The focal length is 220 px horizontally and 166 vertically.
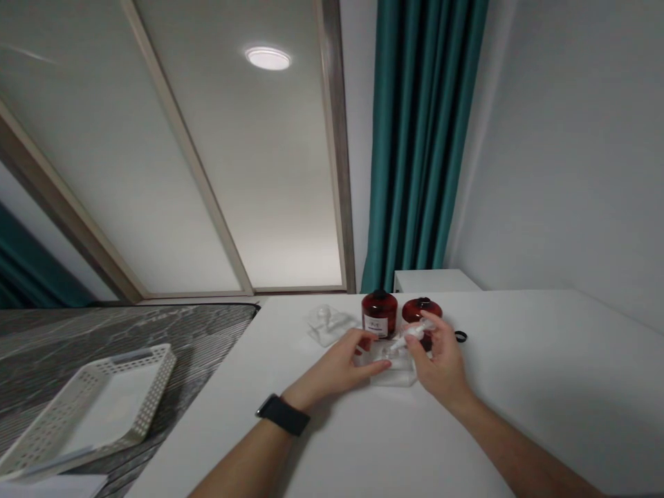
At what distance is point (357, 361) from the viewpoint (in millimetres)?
408

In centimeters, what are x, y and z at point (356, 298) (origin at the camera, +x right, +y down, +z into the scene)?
(6.6, 17.6, 57.8)

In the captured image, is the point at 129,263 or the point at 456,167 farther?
the point at 129,263

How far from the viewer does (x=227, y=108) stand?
122.3 cm

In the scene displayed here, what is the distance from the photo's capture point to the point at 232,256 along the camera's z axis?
1.815 meters

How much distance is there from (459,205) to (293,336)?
51.02 inches

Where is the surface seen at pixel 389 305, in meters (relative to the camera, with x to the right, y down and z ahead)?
(0.113, 0.149, 0.415)

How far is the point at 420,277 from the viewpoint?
1247 millimetres

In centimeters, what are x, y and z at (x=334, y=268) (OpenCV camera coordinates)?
(2.2, 20.9, 175.0)

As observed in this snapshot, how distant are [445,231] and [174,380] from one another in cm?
133.5

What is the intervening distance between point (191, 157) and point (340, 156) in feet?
2.737

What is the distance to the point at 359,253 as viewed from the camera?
1439 mm

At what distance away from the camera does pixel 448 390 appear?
0.251 m

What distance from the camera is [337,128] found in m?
1.042

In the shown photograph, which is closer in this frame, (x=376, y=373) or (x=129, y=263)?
(x=376, y=373)

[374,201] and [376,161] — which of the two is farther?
[374,201]

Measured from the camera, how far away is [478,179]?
1103 millimetres

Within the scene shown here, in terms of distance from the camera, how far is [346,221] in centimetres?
136.6

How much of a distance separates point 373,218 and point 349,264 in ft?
1.730

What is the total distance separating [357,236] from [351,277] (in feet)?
1.509

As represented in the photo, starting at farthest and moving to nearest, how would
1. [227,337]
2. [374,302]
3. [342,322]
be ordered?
1. [227,337]
2. [342,322]
3. [374,302]

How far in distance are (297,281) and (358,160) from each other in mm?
1310

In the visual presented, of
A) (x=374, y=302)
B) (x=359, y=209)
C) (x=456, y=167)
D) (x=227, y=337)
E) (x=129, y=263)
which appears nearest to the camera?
(x=374, y=302)
